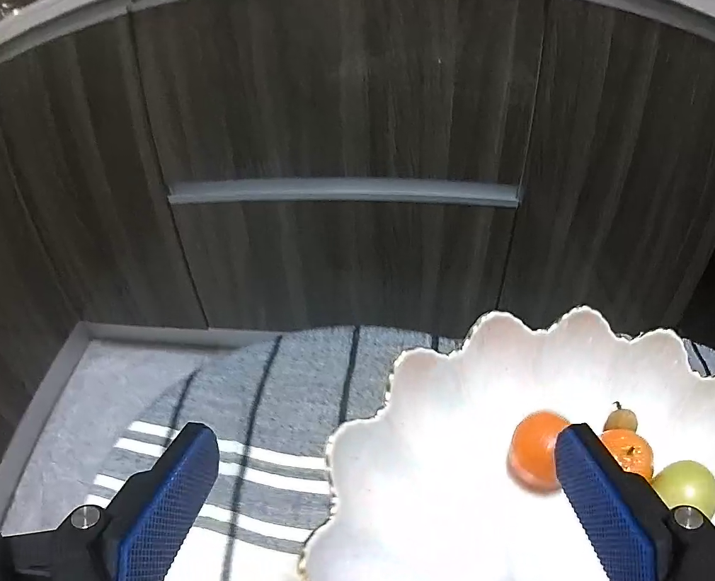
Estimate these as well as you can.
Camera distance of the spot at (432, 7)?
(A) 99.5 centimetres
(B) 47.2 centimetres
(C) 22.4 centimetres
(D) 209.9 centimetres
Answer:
B
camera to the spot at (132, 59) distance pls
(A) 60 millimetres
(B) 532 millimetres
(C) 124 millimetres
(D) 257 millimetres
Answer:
B
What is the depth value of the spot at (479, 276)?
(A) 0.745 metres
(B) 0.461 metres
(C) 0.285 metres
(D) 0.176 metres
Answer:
A
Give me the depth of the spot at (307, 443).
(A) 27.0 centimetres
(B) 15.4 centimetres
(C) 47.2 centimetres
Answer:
A
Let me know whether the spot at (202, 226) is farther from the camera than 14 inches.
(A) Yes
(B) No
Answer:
A
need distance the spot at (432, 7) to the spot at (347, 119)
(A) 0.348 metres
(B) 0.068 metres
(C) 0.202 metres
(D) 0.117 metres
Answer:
C
